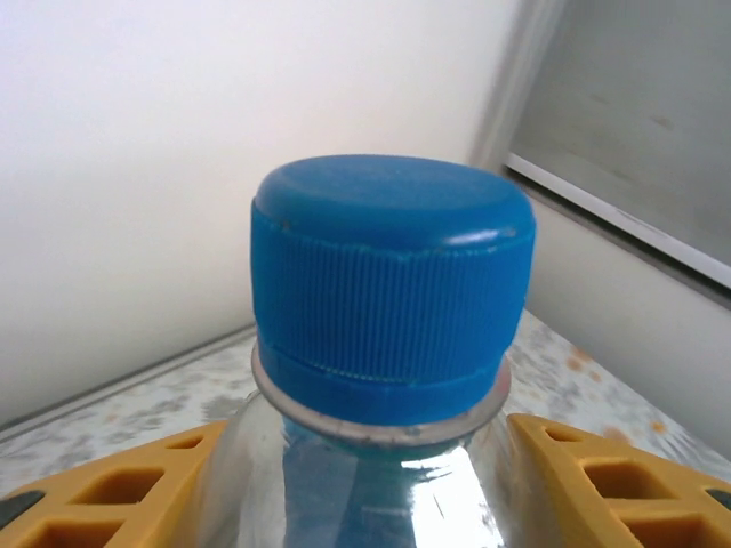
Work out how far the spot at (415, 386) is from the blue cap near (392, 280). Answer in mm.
17 mm
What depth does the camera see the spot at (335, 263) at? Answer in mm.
61 mm
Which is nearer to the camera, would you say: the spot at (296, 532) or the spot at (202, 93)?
the spot at (296, 532)
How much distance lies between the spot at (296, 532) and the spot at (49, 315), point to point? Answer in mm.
578 mm
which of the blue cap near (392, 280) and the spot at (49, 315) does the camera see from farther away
the spot at (49, 315)
